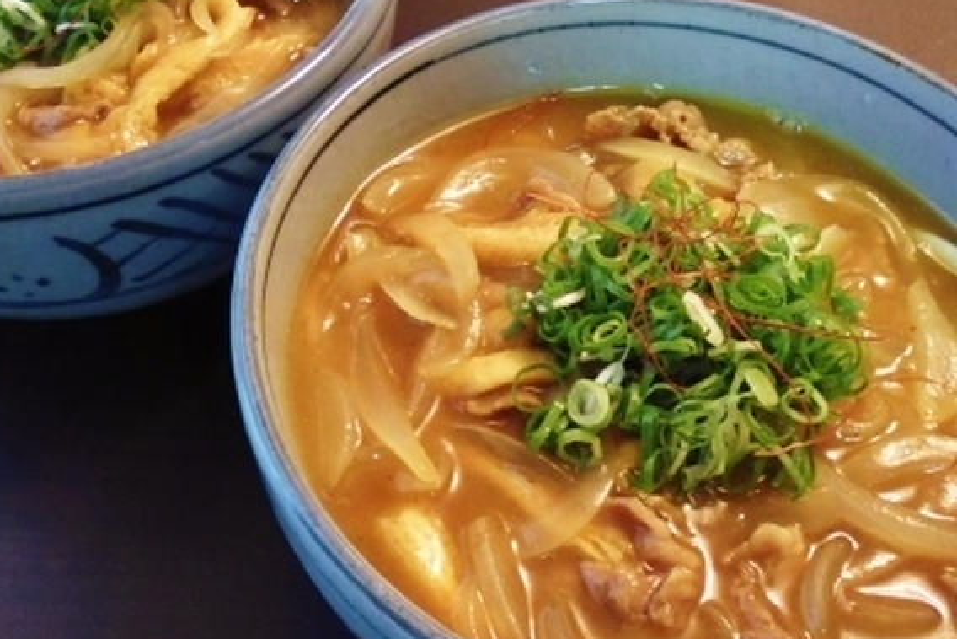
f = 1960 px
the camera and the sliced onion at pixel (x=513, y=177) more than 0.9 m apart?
no
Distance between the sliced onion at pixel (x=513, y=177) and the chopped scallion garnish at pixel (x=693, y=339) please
Roughly 0.074 m in a straight line.
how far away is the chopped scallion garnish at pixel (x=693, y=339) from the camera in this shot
Approximately 0.406 m.
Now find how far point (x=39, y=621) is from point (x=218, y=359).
~0.080 m
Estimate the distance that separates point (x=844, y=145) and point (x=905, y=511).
0.099 m or so.
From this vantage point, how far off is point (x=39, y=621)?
Close to 0.425 m.
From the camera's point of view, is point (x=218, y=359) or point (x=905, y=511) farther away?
It's point (x=218, y=359).
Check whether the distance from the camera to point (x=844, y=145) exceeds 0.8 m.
no
